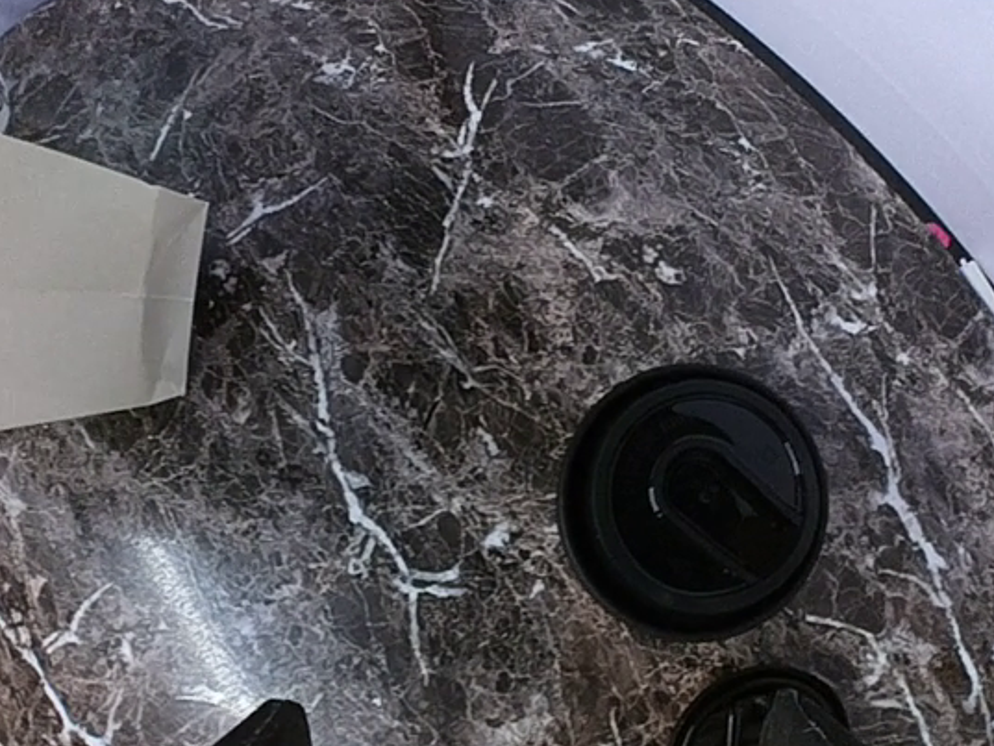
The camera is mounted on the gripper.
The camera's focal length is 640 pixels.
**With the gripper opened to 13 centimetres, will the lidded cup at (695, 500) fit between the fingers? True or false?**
True

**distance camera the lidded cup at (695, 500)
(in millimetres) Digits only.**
181

